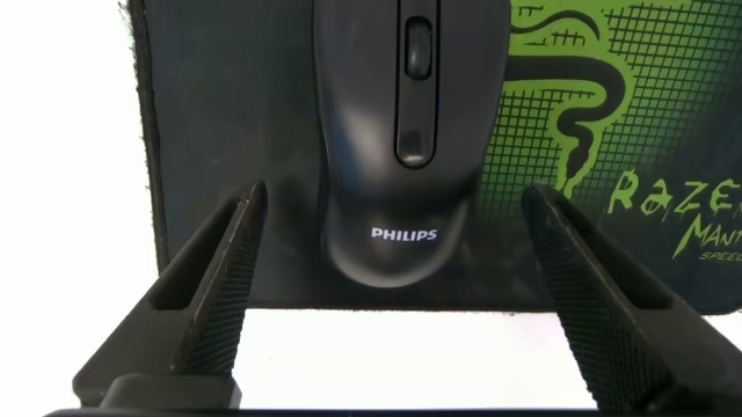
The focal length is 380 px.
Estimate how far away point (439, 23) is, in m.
0.092
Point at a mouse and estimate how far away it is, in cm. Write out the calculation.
Location: (408, 127)
Endpoints: (322, 144), (488, 144)
Size in pixels = 488 − 322 = 166 px
True size ≈ 4.7 cm
Depth = focal length × true size / size in pixels = 380 × 4.7 / 166 = 10.8 cm
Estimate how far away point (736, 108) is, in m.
0.146
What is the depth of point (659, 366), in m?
0.064
